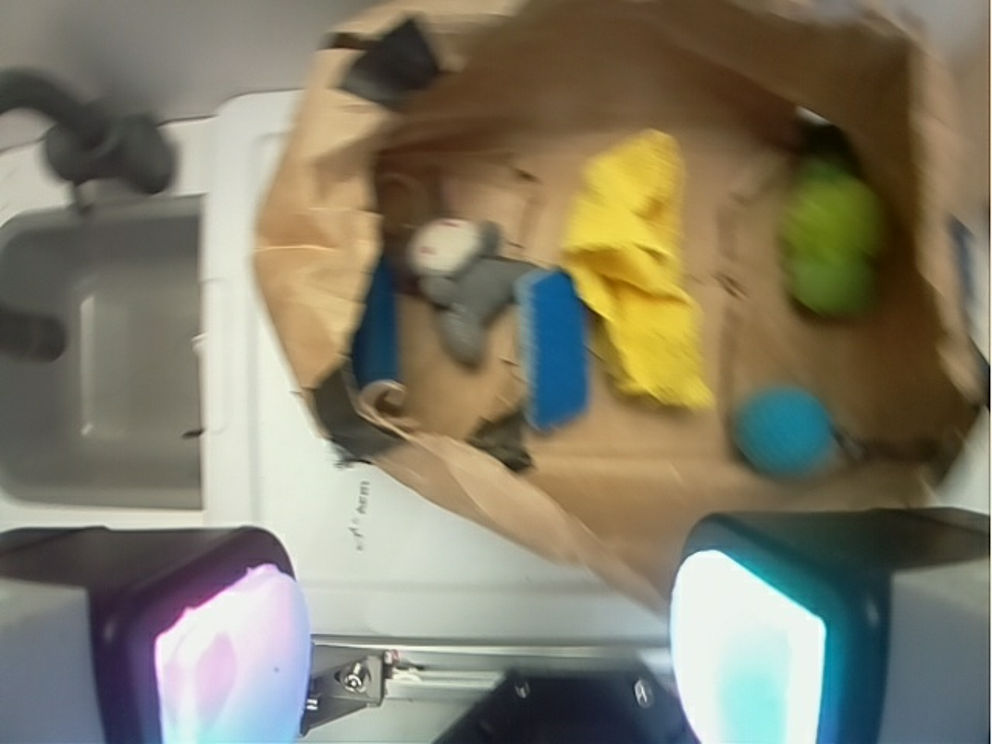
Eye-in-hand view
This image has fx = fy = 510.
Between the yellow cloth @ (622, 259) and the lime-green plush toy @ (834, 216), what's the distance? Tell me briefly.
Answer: roughly 10.6 cm
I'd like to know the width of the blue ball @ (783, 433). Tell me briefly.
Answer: roughly 4.0 cm
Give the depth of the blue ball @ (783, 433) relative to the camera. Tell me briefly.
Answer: That's 21.4 cm.
